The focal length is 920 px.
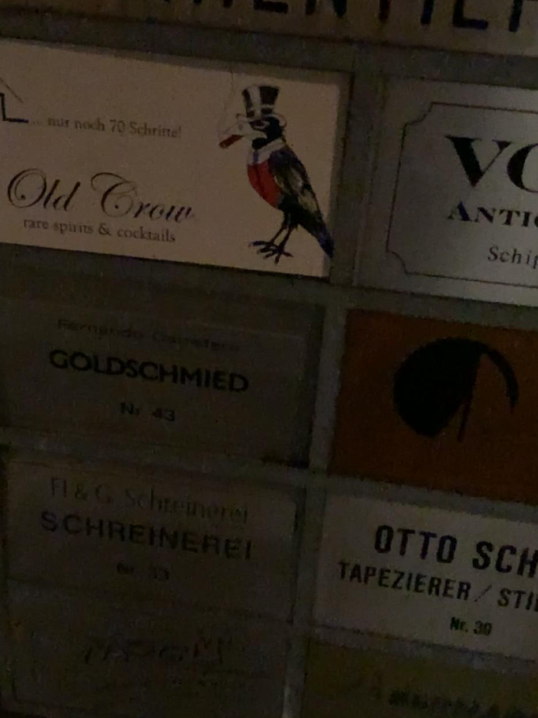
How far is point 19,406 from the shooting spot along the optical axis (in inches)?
36.7

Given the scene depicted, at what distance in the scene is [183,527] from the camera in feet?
3.19

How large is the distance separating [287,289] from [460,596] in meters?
0.38

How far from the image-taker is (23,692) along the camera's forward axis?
3.69 feet

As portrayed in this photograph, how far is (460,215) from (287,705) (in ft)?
2.04

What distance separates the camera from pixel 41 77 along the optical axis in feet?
2.48

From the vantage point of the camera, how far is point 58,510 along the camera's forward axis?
99 centimetres

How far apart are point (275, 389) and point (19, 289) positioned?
0.26 metres

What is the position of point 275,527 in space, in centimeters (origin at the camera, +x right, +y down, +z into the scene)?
(1, 18, 95)

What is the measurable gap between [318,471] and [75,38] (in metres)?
0.45

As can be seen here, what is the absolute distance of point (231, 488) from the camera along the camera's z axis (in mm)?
938

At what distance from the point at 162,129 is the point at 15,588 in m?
0.57

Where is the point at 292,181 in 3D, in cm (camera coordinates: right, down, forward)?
(2, -15, 77)

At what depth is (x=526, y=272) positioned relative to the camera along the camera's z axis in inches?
30.4

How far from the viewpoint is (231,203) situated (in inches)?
31.1

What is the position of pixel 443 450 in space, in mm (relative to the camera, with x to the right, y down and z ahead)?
(165, 86, 868)

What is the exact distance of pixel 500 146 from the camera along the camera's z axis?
73 centimetres
